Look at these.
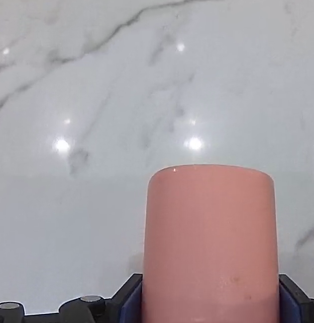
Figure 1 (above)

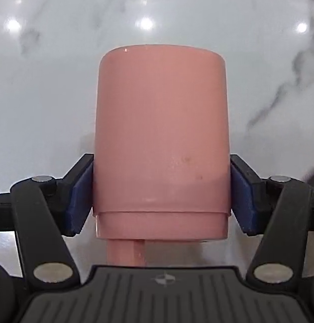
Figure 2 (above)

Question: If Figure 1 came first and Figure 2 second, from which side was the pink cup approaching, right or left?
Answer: right

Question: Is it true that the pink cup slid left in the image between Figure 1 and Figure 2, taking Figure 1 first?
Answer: yes

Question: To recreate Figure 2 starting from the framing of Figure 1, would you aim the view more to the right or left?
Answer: right

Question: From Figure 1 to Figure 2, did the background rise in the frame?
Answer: yes

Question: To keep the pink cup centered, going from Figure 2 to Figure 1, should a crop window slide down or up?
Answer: down

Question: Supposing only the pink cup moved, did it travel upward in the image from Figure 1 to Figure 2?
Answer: yes

